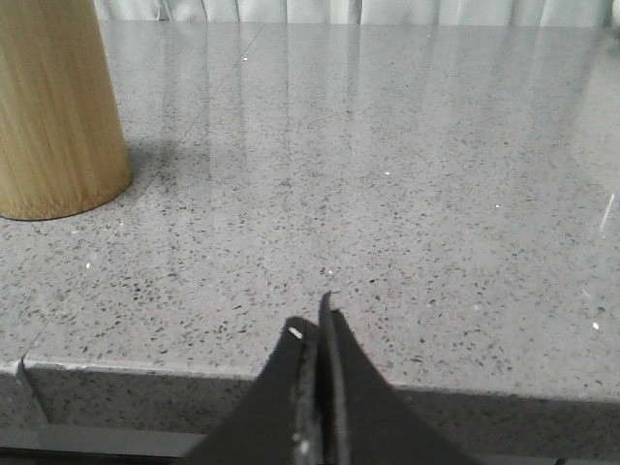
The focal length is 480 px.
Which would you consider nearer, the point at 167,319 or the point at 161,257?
the point at 167,319

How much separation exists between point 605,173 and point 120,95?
1.283 feet

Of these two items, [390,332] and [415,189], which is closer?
[390,332]

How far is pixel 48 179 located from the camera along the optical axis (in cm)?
25.2

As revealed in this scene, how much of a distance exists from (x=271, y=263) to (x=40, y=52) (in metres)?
0.145

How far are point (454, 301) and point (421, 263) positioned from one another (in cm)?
2.9

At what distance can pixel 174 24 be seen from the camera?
0.696m

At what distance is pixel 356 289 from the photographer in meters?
0.215

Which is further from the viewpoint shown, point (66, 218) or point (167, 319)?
point (66, 218)

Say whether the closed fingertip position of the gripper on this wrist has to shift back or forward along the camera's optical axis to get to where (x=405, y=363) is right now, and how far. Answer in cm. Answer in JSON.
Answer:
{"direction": "forward", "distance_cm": 6.4}

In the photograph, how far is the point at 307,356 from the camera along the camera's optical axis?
0.304 feet

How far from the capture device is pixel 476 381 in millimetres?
174

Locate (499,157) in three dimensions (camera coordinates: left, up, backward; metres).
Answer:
(-0.132, 0.044, -0.329)

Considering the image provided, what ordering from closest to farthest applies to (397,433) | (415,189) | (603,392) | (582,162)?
1. (397,433)
2. (603,392)
3. (415,189)
4. (582,162)

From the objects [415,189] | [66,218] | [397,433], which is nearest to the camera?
[397,433]

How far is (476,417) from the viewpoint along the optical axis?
17.5 centimetres

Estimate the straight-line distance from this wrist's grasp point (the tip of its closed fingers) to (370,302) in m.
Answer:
0.095

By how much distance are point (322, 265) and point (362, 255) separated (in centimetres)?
2.2

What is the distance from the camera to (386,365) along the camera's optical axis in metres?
0.180

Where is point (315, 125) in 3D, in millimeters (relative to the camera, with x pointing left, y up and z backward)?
(-7, 76, -378)

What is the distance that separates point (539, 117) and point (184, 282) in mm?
319

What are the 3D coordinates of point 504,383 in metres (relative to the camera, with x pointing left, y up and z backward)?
(-0.071, -0.058, -0.173)

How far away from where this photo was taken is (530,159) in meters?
0.326

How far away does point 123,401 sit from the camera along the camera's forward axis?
0.609ft

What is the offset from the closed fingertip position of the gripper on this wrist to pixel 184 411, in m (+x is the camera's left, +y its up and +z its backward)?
(0.050, -0.041, -0.069)

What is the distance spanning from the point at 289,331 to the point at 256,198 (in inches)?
7.33

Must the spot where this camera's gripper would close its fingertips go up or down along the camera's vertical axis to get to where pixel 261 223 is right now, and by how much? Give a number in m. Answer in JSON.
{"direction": "up", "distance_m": 0.031}
